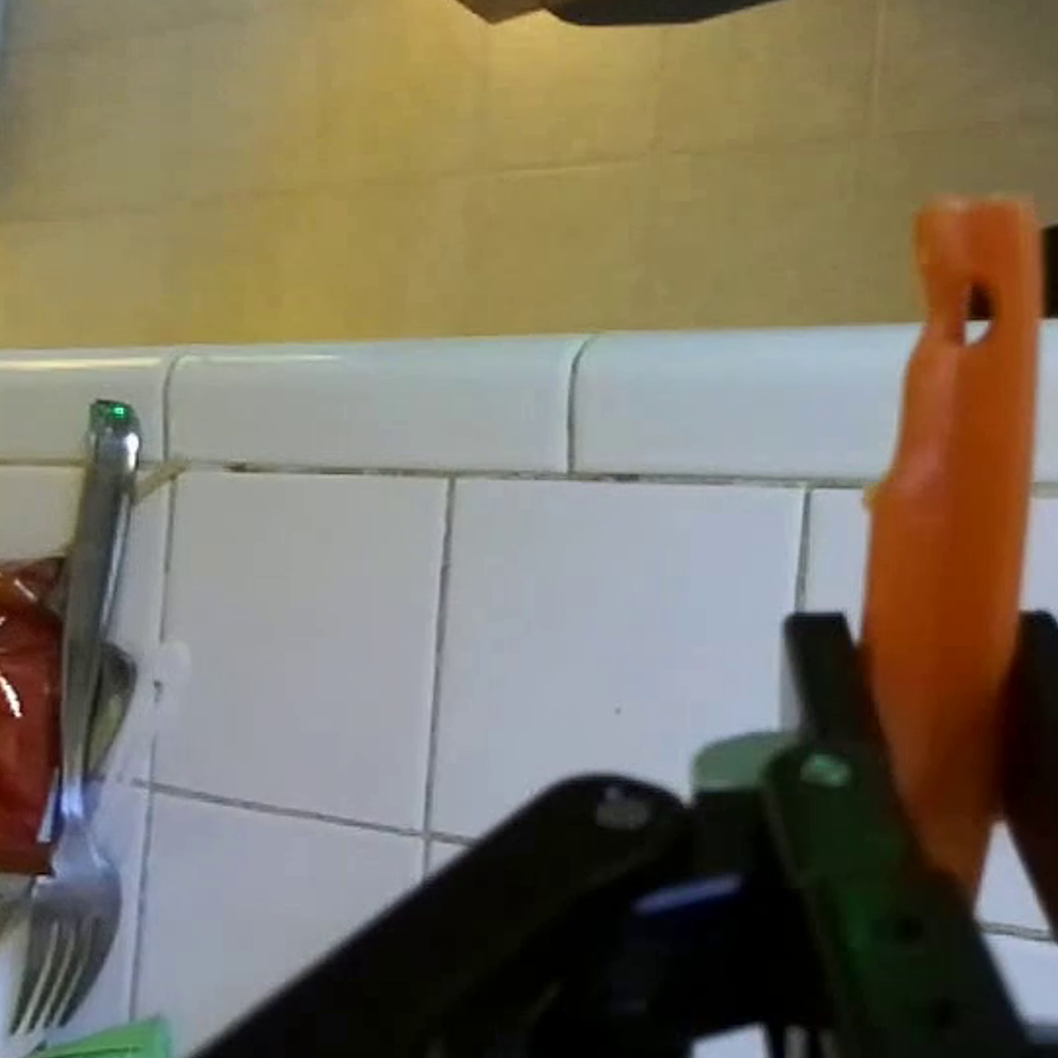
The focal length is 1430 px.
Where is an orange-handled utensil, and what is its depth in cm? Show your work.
Position in the image: (949, 502)
Edges: (869, 536), (1024, 551)
Span in pixels = √((1024 − 869)² + (551 − 536)²) = 156 px
True span ≈ 1.7 cm
Distance from the camera = focal length × true span / span in pixels = 1430 × 1.7 / 156 = 15.6 cm
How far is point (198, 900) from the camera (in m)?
0.46
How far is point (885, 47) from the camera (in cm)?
149.0
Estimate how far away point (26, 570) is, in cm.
47.0
